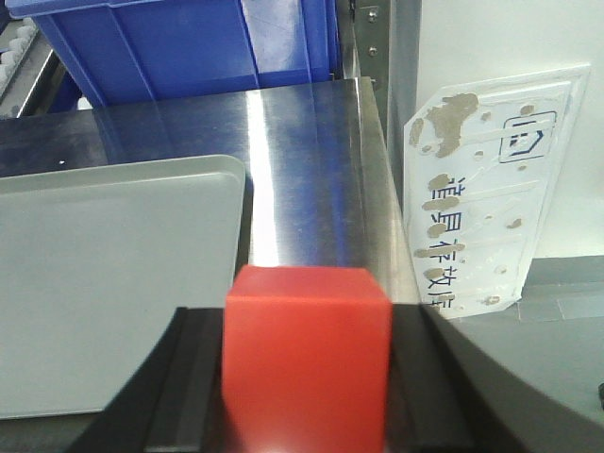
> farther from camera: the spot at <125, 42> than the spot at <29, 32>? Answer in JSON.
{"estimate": false}
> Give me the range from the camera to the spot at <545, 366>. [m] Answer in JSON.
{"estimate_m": 1.080}
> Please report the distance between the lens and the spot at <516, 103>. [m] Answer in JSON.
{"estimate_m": 0.797}
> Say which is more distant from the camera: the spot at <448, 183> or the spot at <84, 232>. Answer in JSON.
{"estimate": "spot at <448, 183>"}
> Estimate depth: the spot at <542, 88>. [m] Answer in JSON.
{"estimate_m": 0.784}
